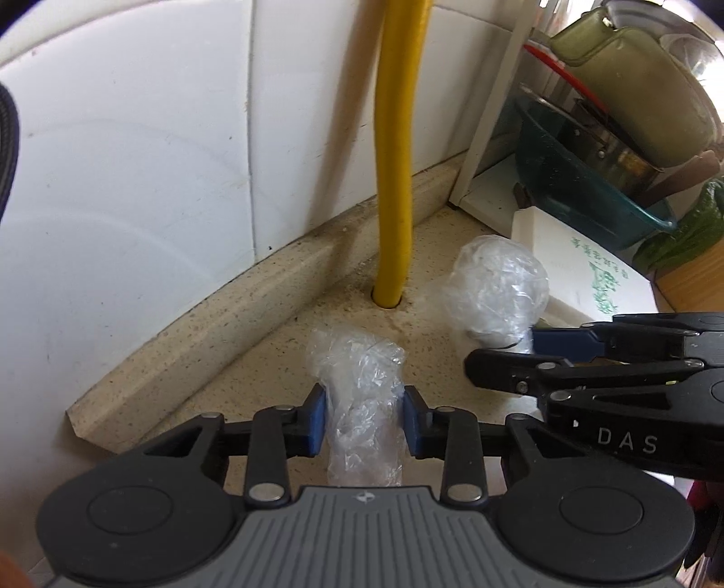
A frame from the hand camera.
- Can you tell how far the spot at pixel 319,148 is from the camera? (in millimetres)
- The spot at pixel 319,148 sits about 140 millimetres away.
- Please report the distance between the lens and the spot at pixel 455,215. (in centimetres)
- Roughly 27.8 centimetres.
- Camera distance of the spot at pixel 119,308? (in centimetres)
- Approximately 10.6 centimetres.
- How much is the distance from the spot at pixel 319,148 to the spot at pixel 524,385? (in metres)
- The distance is about 0.143 metres.
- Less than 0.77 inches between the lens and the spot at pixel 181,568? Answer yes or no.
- No
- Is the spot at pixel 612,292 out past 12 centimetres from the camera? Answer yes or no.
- Yes
